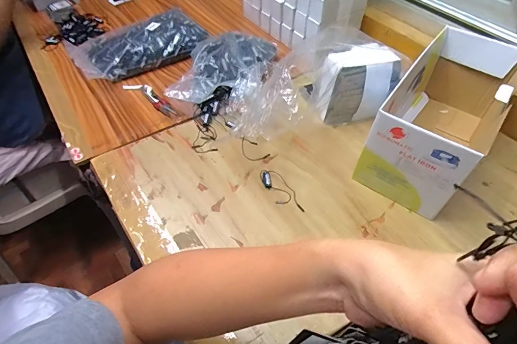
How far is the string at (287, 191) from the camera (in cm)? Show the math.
Edges: (271, 170), (302, 212)
Physical size across the view: about 7.6 cm
Apparent size = sqrt((302 - 271)^2 + (212 - 170)^2) = 52 px
Focal length: about 340 px
Distance = focal length * physical size / apparent size = 340 * 7.6 / 52 = 49.7 cm
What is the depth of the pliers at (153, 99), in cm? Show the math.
Edges: (124, 85), (175, 117)
Physical size across the view: about 11.5 cm
Apparent size = sqrt((175 - 124)^2 + (117 - 85)^2) = 60 px
Distance = focal length * physical size / apparent size = 340 * 11.5 / 60 = 65.2 cm
